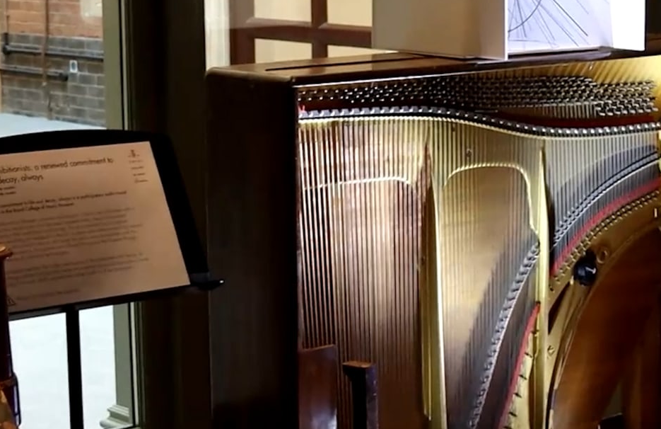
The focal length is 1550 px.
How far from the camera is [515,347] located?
364 centimetres

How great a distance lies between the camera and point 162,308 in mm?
3766

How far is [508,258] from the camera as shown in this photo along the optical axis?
3589mm

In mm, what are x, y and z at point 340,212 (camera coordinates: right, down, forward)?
(21, -4, 3255)

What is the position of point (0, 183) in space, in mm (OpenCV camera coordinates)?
(-593, -55, 2828)

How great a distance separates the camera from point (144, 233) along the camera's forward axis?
294cm

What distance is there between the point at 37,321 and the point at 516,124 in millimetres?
1218

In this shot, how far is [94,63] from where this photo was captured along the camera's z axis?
3.68 m

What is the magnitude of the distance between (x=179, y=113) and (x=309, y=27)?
18.7 inches

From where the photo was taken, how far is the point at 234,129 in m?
3.24

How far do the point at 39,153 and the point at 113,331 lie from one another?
986 millimetres

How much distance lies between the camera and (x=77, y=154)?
2.91 m

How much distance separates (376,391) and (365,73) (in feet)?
2.13

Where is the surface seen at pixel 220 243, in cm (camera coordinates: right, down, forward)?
(-23, 6, 330)

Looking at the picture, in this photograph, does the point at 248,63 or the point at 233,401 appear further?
the point at 248,63

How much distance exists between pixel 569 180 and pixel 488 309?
386 millimetres

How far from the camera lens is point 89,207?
290 centimetres

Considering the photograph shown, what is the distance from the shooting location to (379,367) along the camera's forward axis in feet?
11.2

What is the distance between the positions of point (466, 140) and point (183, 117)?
0.70 m

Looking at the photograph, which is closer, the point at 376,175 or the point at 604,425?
the point at 376,175

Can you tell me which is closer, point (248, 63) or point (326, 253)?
point (326, 253)
